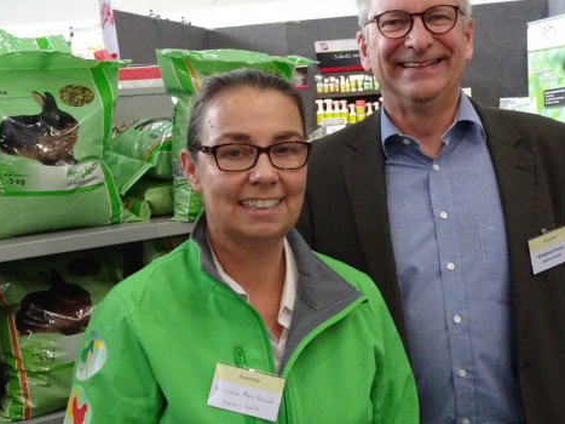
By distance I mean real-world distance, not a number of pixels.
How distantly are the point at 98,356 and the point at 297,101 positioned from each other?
0.61m

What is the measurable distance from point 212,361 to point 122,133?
44.9 inches

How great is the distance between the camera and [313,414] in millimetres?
1184

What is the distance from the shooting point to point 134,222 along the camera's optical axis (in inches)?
72.7

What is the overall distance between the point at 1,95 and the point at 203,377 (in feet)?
2.95

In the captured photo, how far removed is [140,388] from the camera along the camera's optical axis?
3.78 ft

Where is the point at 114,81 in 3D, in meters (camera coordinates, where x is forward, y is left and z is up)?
(1.78, 0.45, 0.35)

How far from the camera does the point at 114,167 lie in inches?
77.1

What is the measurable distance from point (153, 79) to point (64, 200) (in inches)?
37.0

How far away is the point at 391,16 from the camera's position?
58.5 inches

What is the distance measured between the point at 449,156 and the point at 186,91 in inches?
29.3

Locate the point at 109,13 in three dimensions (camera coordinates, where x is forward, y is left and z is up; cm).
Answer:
(237, 62, 71)

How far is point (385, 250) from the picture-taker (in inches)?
60.0

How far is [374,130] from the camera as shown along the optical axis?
1.65 m

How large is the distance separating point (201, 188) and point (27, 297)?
2.46ft

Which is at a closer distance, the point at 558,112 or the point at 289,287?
the point at 289,287

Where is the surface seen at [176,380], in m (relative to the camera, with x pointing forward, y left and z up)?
(1.14, 0.18, -0.29)

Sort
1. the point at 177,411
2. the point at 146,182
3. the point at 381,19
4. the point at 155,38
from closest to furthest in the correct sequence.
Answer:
the point at 177,411 < the point at 381,19 < the point at 146,182 < the point at 155,38

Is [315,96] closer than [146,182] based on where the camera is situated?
No

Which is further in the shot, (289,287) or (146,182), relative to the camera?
(146,182)

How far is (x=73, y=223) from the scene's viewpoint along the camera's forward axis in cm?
171

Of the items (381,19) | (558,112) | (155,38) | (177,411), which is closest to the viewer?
(177,411)

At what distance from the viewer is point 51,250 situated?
62.2 inches
